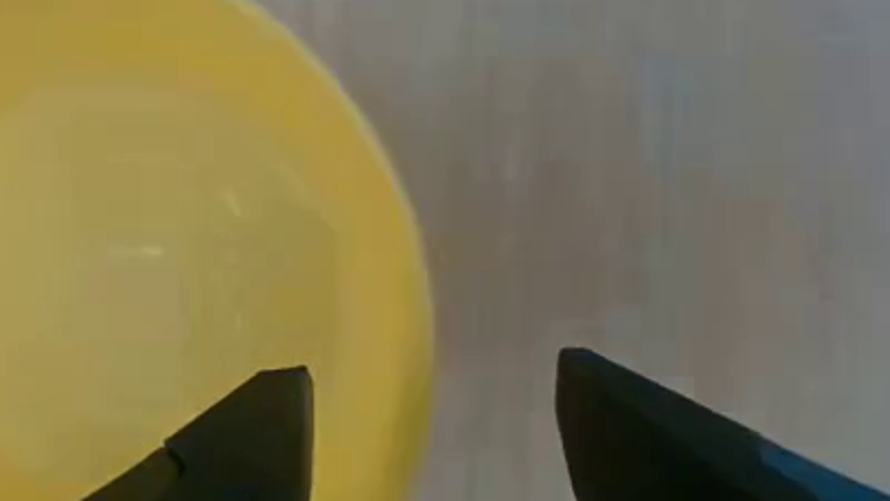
To get my fingers lined up with the yellow bowl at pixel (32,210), which way and how far do I move sideways? Use a full sentence.
The TCP must translate sideways to align with the yellow bowl, by 7.9 cm left.

Determine the axial distance between the fingertips and the yellow bowl. Use a full sentence.
Counting only the direction the gripper points, the yellow bowl is ahead of the jaw tips by 4.6 cm.

I want to point straight at the yellow bowl. In my camera view, up or down? Use a full sentence.
The gripper, to aim squarely at the yellow bowl, must move in the image up.

